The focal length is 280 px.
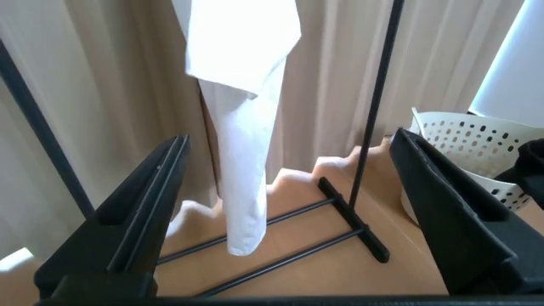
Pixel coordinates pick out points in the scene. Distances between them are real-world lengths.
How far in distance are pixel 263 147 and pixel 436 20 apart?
101.6 cm

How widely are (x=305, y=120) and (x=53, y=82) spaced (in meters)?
0.771

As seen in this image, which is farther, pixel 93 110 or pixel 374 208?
pixel 374 208

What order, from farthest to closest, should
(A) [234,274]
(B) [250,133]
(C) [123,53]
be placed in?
(A) [234,274] → (C) [123,53] → (B) [250,133]

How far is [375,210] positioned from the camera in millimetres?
1071

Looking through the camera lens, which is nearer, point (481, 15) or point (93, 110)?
point (93, 110)

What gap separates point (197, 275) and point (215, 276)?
0.056 metres

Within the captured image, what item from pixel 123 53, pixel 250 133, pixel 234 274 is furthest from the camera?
pixel 234 274

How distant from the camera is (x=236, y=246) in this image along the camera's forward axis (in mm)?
568

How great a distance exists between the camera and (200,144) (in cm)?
89.7

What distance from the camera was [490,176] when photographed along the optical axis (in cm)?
103.8

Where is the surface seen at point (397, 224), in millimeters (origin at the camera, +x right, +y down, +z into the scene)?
(473, 263, 1015)

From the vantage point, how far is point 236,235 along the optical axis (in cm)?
54.6

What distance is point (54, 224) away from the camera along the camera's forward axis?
34.77 inches

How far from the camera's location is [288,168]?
4.015ft

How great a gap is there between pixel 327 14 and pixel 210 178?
66.9 cm

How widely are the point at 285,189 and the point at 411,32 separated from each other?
0.769m

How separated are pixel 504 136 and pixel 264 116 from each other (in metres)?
1.021

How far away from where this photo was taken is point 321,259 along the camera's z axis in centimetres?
91.3

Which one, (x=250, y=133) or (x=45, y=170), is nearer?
(x=250, y=133)

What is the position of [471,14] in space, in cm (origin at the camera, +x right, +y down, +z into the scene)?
(80.5, -54.7, 109.1)

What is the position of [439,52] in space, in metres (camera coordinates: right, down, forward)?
(0.714, -0.419, 1.148)

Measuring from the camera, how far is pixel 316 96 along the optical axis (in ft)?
3.316
